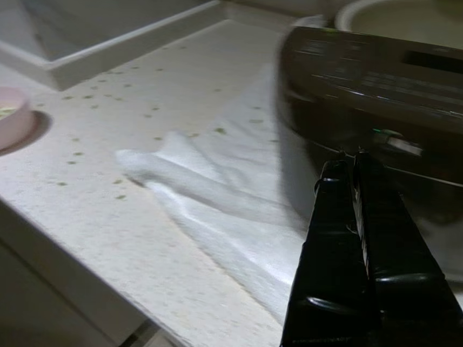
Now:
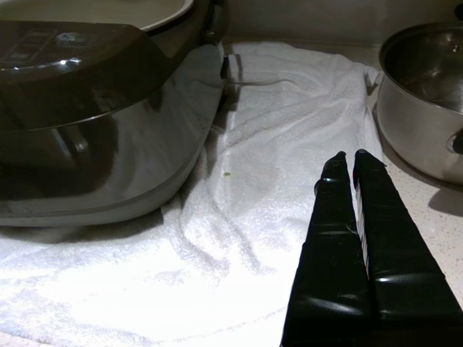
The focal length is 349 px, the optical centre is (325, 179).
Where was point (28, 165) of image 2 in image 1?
[449, 218]
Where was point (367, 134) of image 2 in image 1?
out of view
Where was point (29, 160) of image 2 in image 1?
[455, 215]
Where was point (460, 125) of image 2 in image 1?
out of view
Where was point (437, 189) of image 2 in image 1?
out of view
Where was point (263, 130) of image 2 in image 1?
out of view
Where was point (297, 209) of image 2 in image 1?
out of view
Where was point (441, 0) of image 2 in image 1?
out of view
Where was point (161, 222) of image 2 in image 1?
out of view
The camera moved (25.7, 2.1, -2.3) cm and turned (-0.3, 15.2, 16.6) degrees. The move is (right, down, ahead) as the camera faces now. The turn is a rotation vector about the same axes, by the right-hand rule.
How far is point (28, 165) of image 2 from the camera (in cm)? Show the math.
Match in image 1: (449, 218)
Lens distortion: small
With the camera's turn undone = (449, 218) rotated by (0.3, -15.2, -16.6) degrees = (358, 192)
Shift in x = 358 - 28 = 330 px
Pixels from centre = 358 - 325 = 33 px
Depth = (focal length * move right - pixels from centre * move ahead) / shift = (349 * 25.7 - 33 * (-2.3)) / 330 = (8969.3 - (-75.9)) / 330 = 9045.2 / 330 = 27.4 cm
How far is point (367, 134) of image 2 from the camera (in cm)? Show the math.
Match in image 1: out of view, so can't triangulate
Depth by eye ≈ 49.1 cm
